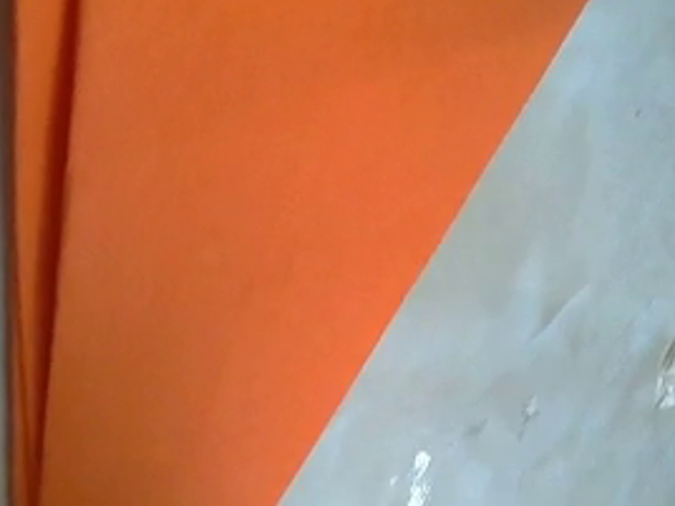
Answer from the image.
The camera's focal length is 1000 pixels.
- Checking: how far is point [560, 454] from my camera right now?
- 16.3 centimetres.
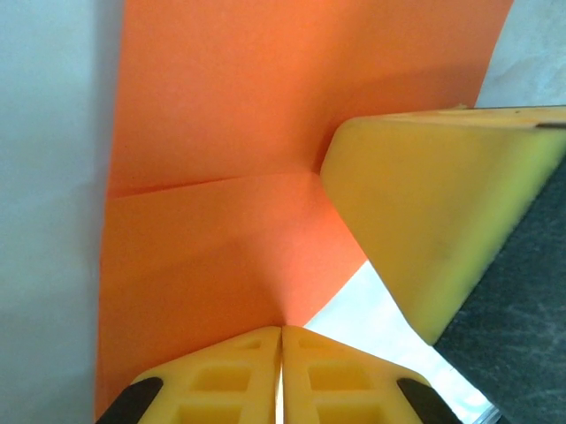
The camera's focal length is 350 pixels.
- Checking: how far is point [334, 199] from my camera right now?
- 7.1 centimetres.
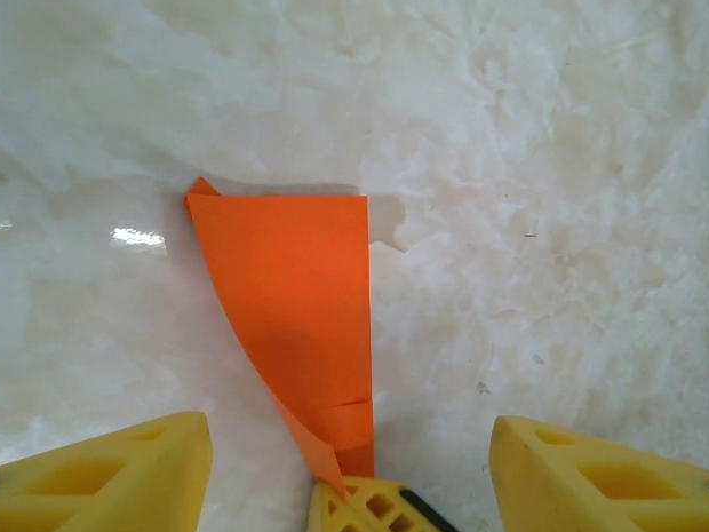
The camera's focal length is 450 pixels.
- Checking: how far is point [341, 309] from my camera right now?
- 20.6 centimetres.
